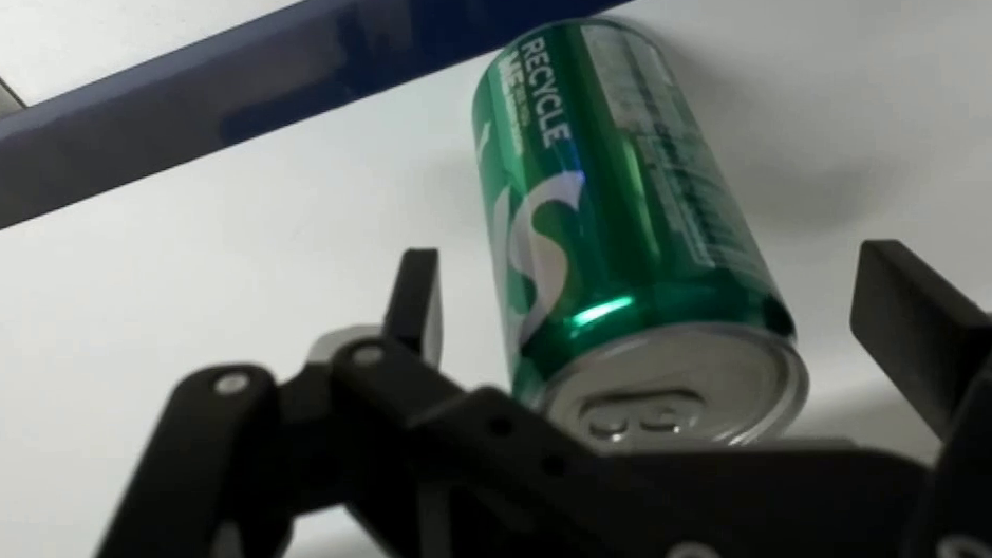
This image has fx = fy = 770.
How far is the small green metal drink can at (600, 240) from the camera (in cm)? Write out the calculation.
Real span ≈ 5.4 cm
Opposite edges: (492, 256), (745, 219)
Span in the image = √((745 - 492)² + (256 - 219)²) = 256 px
Depth = focal length × real span / span in the image = 770 × 5.4 / 256 = 16.2 cm
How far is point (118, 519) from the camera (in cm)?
8.4
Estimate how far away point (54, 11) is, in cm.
87.4
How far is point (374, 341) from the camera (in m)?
0.12
